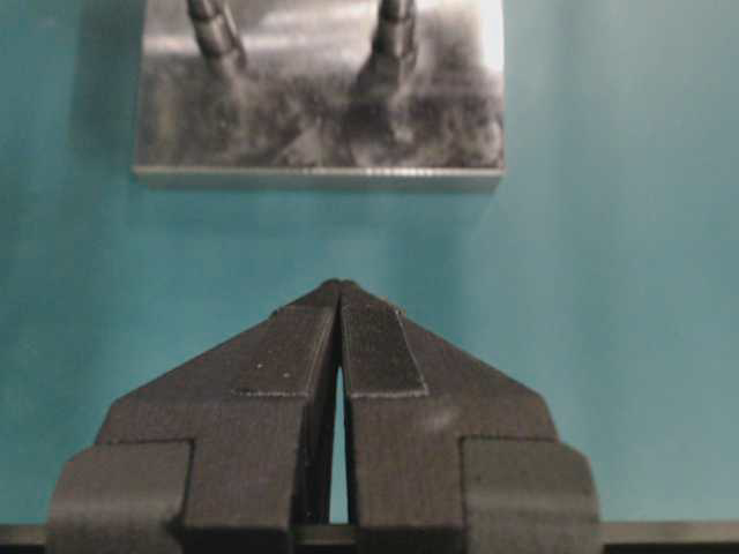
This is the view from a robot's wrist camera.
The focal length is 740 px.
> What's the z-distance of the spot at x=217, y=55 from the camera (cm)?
29.5 cm
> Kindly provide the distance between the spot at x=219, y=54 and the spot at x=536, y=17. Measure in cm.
14.4 cm
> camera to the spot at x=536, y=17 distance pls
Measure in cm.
33.3 cm
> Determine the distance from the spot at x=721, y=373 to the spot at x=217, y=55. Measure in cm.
24.1 cm
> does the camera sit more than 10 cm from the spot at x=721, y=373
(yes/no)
Yes
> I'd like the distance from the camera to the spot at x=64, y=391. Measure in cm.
30.5 cm
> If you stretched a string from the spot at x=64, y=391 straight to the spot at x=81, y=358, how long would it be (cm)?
1.5 cm
